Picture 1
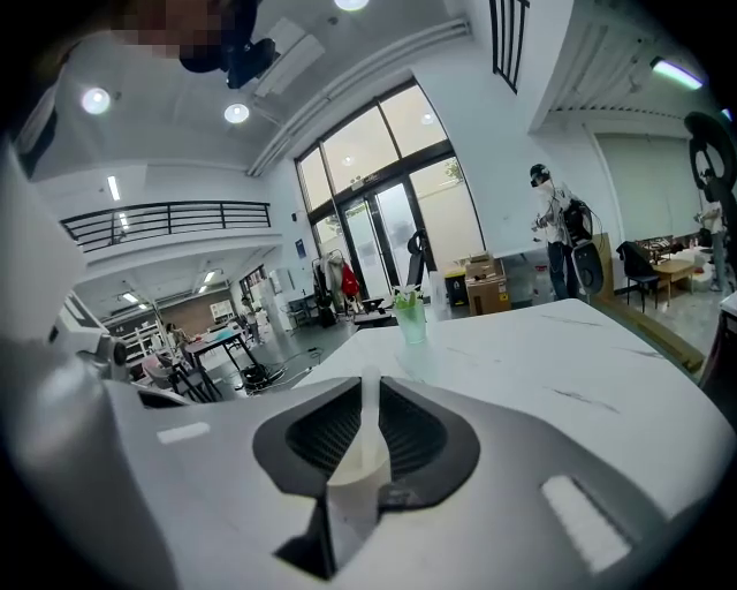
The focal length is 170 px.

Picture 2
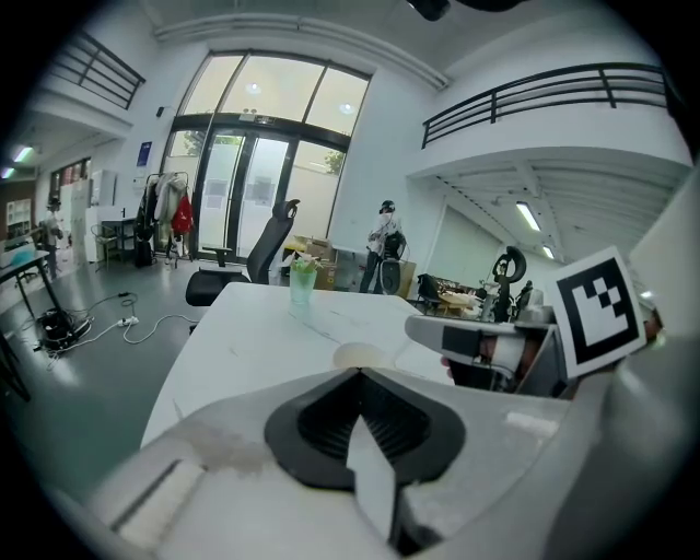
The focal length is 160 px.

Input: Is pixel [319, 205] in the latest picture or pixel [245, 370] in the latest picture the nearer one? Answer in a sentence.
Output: Pixel [245, 370] in the latest picture sits closer.
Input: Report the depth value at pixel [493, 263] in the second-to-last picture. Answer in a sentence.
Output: Pixel [493, 263] in the second-to-last picture sits about 191 cm away.
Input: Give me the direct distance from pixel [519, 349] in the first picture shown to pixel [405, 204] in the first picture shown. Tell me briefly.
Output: 304 cm or so.
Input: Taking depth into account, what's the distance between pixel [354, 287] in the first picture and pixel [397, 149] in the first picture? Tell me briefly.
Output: Close to 263 cm.
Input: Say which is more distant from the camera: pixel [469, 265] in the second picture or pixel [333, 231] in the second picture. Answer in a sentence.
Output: Pixel [469, 265] in the second picture is more distant.
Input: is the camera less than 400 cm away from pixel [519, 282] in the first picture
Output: Yep.
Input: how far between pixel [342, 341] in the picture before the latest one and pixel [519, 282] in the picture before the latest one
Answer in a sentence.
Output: That's roughly 253 cm.
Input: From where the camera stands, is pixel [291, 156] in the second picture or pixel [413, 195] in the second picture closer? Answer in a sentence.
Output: Pretty sure it's pixel [291, 156] in the second picture.
